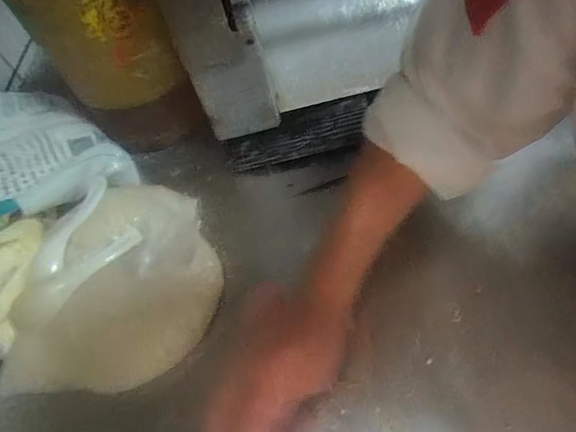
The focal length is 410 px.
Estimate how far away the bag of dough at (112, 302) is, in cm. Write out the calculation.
Edge pixels: (13, 302), (218, 302)
Actual size ≈ 20.7 cm
Size in pixels = 218 − 13 = 205 px
Depth = focal length × actual size / size in pixels = 410 × 20.7 / 205 = 41.4 cm
